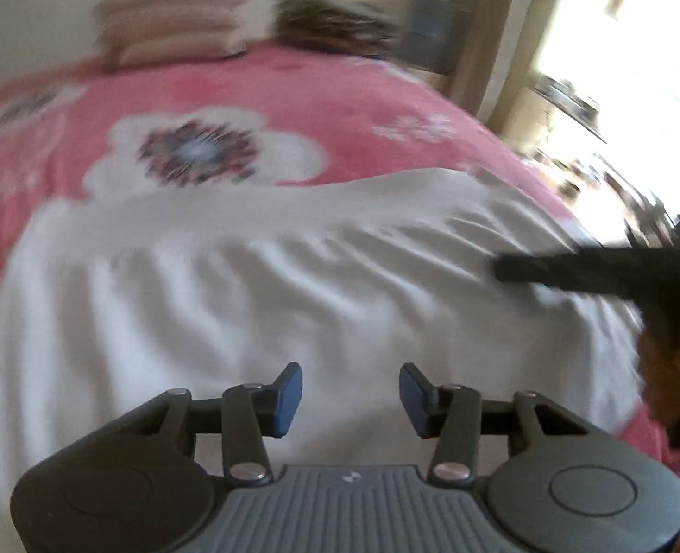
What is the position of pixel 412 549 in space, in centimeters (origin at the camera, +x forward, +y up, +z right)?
(4.0, -4.1, 1.1)

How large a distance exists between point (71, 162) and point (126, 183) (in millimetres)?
97

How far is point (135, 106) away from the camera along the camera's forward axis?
0.37 m

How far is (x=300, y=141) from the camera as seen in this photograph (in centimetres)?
36.6

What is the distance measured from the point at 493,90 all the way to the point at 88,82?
5.794 ft

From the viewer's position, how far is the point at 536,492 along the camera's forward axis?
47 millimetres

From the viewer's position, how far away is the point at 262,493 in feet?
0.17

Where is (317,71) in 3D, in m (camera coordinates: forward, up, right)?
(0.571, 0.386, -0.045)

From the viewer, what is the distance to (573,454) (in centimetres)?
5.5

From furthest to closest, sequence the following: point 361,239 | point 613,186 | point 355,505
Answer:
point 613,186 > point 361,239 > point 355,505

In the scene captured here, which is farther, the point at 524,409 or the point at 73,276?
the point at 73,276

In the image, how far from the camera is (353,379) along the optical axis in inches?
7.06

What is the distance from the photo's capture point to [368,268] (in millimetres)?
233

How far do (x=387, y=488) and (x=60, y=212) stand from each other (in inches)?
11.07

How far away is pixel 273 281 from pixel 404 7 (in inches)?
72.74

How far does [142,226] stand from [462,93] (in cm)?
178.1

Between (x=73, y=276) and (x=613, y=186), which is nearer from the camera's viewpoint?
(x=73, y=276)

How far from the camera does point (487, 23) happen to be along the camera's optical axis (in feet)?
4.02

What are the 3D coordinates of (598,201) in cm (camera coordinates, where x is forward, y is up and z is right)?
(190.9, 55.3, 181.6)

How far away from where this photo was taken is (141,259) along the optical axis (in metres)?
0.20

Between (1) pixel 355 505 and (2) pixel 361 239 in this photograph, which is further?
(2) pixel 361 239

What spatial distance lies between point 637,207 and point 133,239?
9.817 ft

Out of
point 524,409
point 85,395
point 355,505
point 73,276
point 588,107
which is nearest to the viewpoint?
point 355,505
